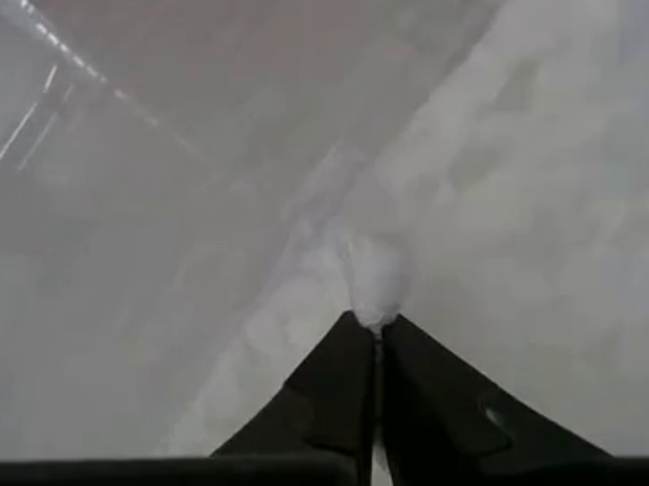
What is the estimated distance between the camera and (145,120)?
22.7 cm

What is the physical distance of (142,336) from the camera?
0.21 m

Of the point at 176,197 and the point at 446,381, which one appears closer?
the point at 446,381

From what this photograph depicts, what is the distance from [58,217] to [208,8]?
0.337 feet

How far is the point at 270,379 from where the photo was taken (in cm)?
19.0

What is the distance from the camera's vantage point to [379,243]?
18.6 cm

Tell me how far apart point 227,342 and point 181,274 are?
3.1 cm

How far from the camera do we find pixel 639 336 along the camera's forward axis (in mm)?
150

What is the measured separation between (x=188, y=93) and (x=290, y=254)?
0.08 m

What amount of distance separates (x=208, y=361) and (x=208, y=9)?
136 millimetres

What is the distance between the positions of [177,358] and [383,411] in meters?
0.13

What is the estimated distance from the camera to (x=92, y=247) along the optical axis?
223mm

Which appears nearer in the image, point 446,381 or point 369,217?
point 446,381

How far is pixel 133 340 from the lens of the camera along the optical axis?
21.1cm

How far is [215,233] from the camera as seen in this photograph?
0.21 meters

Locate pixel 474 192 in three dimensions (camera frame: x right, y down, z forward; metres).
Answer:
(0.046, -0.016, 0.177)

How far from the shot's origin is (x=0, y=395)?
0.730 feet

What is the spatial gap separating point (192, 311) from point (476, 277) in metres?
0.10

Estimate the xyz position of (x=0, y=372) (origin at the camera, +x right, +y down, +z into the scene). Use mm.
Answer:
(-127, 51, 225)

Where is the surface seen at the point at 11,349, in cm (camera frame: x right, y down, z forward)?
(-12.3, 4.2, 22.5)

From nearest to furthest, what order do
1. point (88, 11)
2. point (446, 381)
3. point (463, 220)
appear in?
point (446, 381), point (463, 220), point (88, 11)

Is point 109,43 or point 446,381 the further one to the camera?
point 109,43

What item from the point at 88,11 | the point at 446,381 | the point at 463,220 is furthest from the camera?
the point at 88,11
